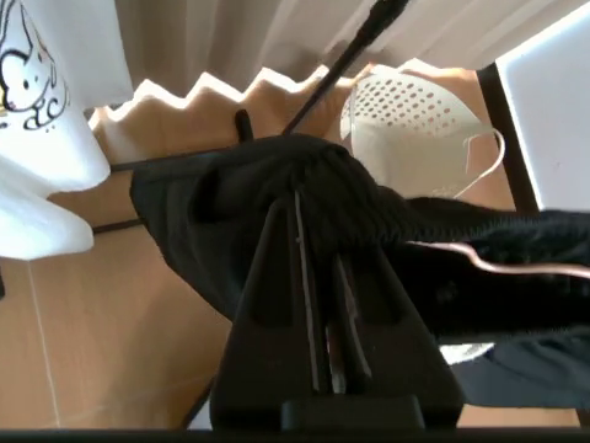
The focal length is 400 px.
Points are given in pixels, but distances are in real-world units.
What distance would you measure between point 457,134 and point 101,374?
1.195 meters

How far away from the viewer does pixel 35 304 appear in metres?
1.004

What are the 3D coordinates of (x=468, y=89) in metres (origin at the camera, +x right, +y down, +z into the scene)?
(0.690, -0.524, 1.589)

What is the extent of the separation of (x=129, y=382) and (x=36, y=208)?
0.711 meters

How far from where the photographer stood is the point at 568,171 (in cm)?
131.5

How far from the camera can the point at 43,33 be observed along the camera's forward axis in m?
0.518

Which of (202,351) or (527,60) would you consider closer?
(202,351)

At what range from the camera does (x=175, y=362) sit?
1.087 m

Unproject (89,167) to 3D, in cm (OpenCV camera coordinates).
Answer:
(-36.8, -9.7, 70.7)

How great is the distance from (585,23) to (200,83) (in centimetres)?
120.0

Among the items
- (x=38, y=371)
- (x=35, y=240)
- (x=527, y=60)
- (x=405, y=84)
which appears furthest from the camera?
(x=527, y=60)

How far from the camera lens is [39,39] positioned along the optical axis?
0.431 meters

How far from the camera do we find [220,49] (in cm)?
104.1

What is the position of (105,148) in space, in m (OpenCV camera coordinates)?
(-0.535, -0.208, 1.115)

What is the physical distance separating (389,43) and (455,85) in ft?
1.621

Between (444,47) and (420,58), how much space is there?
0.268 feet

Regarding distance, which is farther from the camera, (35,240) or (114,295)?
(114,295)

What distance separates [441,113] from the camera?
120.2cm

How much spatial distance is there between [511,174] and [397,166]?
472 mm

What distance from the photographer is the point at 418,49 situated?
132.1 centimetres

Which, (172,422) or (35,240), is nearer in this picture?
(35,240)

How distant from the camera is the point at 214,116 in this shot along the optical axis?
1234 millimetres

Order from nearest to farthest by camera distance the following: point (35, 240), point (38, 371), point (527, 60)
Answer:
1. point (35, 240)
2. point (38, 371)
3. point (527, 60)
